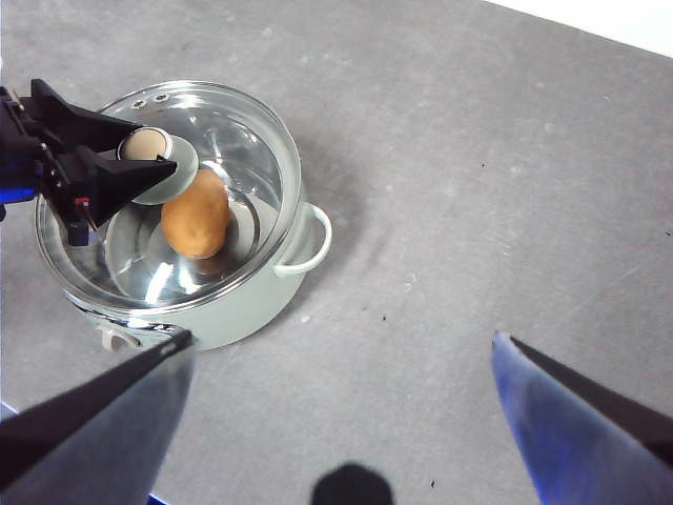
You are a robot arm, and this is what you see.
Camera-to-potato at (195, 215) range?
(A) 450 millimeters
(B) 221 millimeters
=> (A) 450 millimeters
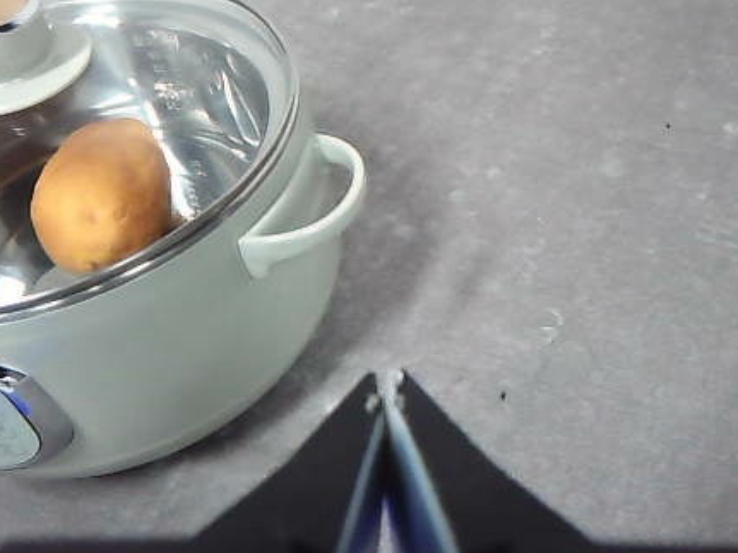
Camera-to-orange-brown potato at (101, 196) range?
(A) 102 millimeters
(B) 193 millimeters
(C) 364 millimeters
=> (C) 364 millimeters
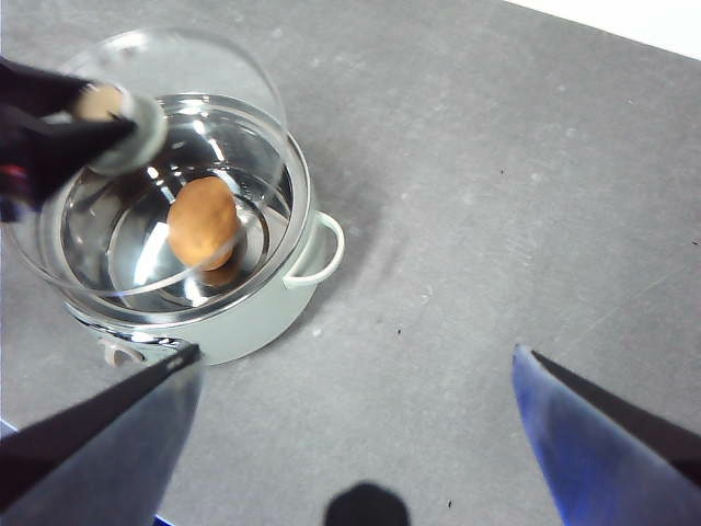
Camera-to-potato at (203, 223) range?
(A) 316 millimeters
(B) 449 millimeters
(C) 638 millimeters
=> (B) 449 millimeters
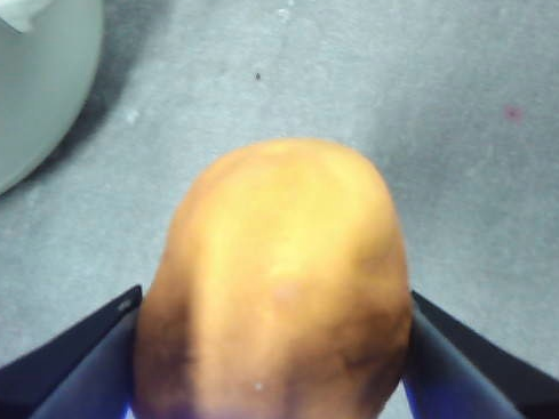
Camera-to-pixel (30, 313) range?
(A) 318 millimeters
(B) 595 millimeters
(C) 1113 millimeters
=> (A) 318 millimeters
